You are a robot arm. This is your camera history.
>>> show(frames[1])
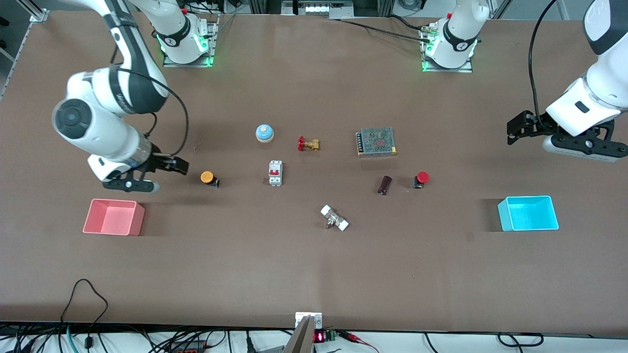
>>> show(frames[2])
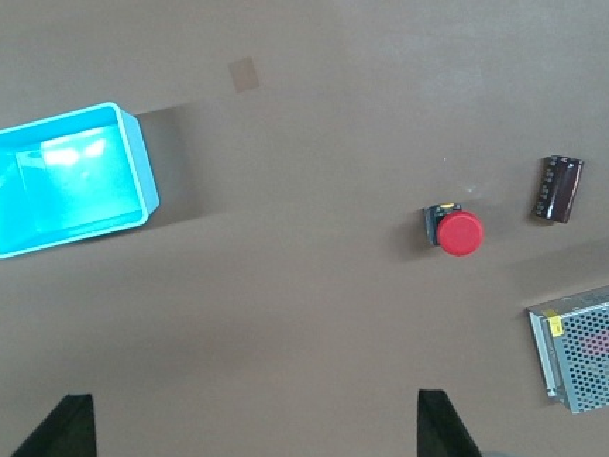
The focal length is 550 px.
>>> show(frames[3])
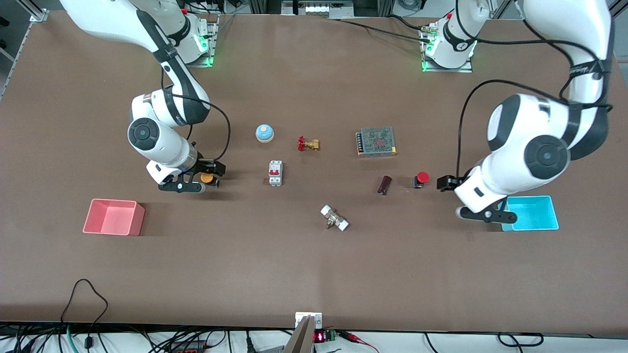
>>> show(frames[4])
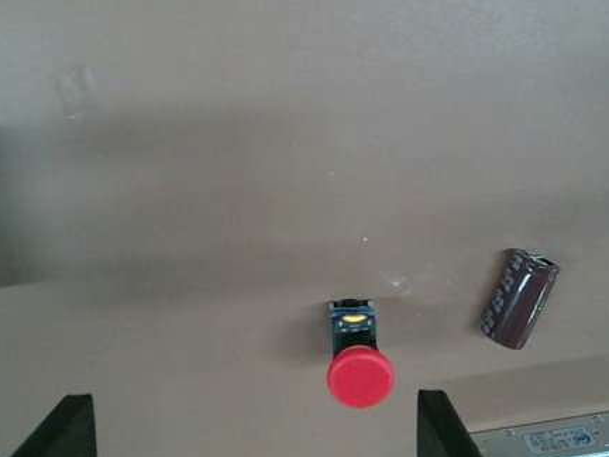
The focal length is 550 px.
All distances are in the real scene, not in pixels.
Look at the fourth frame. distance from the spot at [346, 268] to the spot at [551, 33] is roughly 19.9 cm
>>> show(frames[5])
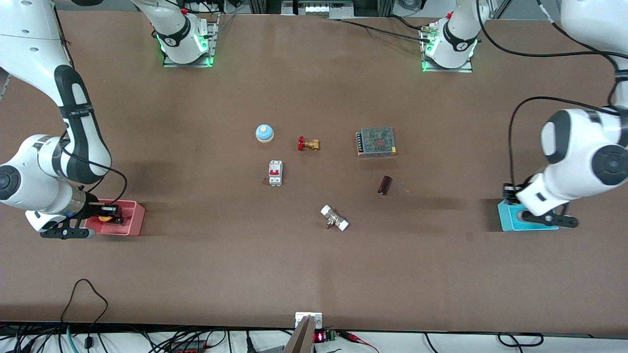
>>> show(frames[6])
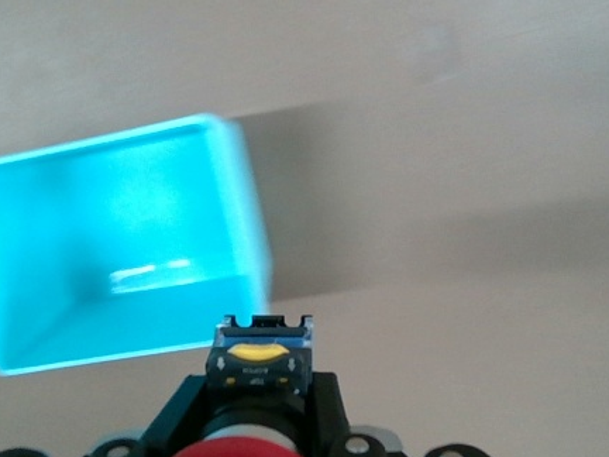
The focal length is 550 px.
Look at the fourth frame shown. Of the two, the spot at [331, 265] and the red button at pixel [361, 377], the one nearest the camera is the red button at pixel [361, 377].
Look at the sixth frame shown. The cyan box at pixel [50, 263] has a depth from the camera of 33.0 cm.
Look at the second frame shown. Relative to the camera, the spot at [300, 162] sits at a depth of 53.0 cm.
